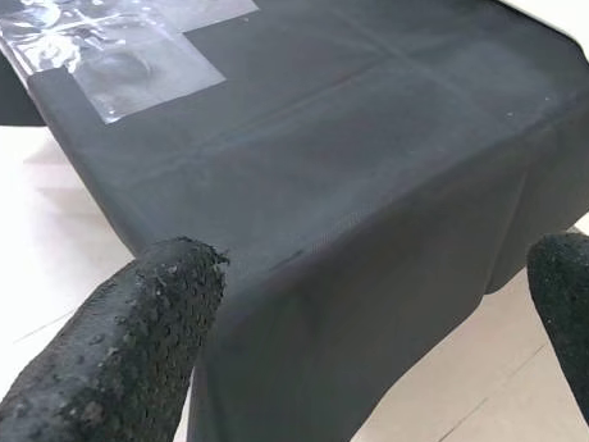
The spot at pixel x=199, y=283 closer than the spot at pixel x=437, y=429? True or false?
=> True
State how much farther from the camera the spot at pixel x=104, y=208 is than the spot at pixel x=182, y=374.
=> 15.5 centimeters.
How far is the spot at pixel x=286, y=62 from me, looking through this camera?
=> Close to 29.6 centimeters.
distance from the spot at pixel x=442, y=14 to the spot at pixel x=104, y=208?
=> approx 24.3 centimeters
